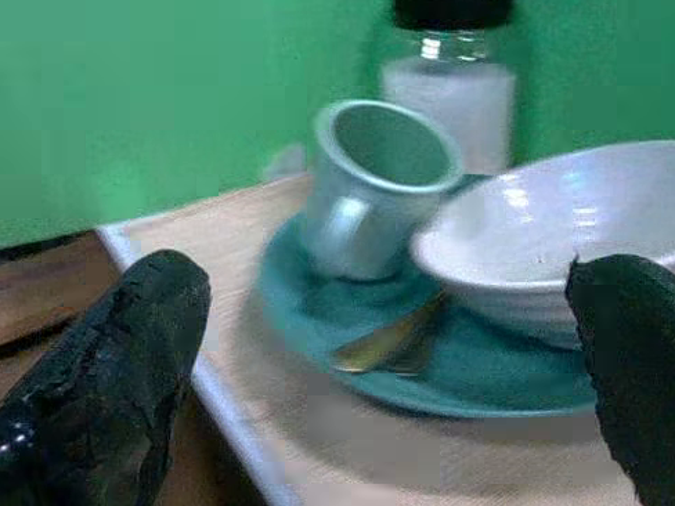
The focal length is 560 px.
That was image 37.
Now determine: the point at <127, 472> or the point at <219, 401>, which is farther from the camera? the point at <219, 401>
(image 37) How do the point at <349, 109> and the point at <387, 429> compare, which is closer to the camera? the point at <387, 429>
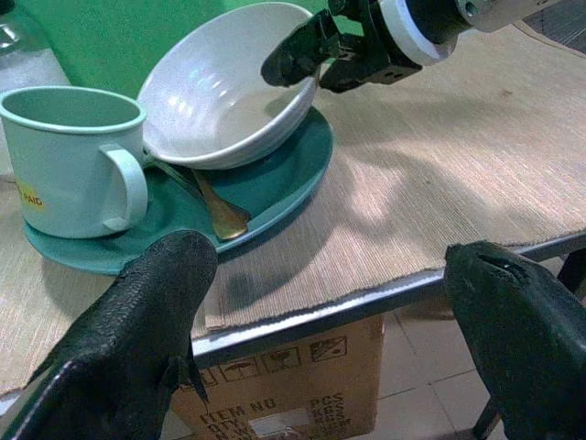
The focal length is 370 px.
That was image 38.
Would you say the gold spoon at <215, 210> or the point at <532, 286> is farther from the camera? the gold spoon at <215, 210>
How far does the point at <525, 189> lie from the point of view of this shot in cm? about 26.4 centimetres
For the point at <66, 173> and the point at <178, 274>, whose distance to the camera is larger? the point at <66, 173>
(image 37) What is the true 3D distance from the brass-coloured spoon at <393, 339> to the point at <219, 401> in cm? about 8.6 centimetres
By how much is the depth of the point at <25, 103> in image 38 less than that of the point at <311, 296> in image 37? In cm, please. 7.8 centimetres
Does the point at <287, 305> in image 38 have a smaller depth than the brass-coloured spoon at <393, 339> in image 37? yes
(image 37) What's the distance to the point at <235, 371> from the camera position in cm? about 27.6 centimetres
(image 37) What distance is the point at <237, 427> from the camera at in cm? about 24.6 centimetres
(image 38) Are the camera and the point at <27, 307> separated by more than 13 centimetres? yes
